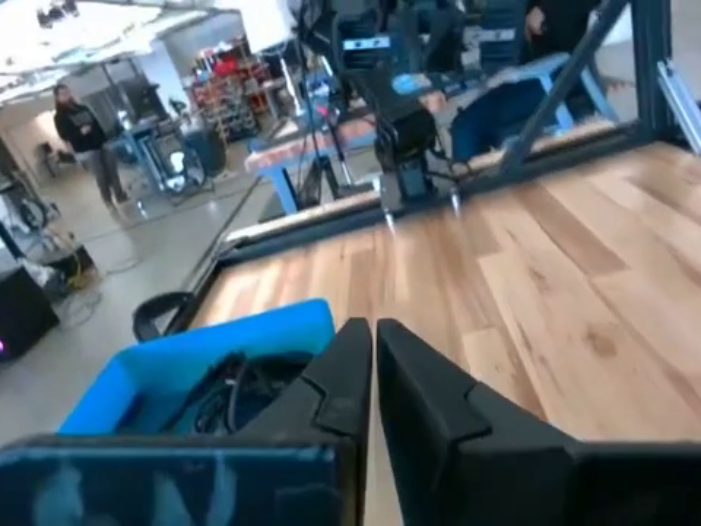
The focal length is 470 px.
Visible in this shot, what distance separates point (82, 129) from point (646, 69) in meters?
5.21

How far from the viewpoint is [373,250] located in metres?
0.70

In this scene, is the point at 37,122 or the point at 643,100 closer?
the point at 643,100

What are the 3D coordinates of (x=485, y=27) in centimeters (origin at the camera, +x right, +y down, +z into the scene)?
(13.5, -23.6, 47.8)

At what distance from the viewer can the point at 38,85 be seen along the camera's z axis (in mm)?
4362

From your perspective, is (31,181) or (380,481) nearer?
(380,481)

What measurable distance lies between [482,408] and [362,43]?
1.666 ft

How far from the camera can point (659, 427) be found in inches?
12.51

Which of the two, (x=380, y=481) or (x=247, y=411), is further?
(x=247, y=411)

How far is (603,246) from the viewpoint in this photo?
0.52 m

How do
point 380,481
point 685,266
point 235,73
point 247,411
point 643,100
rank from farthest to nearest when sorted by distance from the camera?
point 235,73
point 643,100
point 685,266
point 247,411
point 380,481

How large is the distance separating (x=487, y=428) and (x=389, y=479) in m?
0.32

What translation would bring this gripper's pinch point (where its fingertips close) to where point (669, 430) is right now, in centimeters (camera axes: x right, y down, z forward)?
(20.3, 9.0, 20.4)

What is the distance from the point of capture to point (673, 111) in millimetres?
677

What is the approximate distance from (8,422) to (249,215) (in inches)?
91.47

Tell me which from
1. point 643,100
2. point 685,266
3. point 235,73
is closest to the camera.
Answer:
point 685,266

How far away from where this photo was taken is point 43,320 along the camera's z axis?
332.4 cm

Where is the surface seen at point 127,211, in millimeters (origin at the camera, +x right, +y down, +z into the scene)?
(-2554, -594, 5309)

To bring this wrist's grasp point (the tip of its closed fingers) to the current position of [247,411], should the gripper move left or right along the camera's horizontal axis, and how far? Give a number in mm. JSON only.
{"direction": "left", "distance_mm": 98}

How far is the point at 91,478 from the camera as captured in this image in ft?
0.11

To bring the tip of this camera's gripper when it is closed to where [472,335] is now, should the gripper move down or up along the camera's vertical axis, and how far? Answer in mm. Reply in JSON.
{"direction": "down", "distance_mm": 50}

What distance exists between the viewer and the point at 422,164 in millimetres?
762

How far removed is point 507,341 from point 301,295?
11.97 inches

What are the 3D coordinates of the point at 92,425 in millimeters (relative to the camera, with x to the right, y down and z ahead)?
(-258, 163, 458)

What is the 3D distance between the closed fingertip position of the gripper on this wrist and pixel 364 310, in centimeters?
45.9

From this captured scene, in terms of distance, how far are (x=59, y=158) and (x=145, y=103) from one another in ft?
3.42

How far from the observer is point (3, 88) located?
421.2 cm
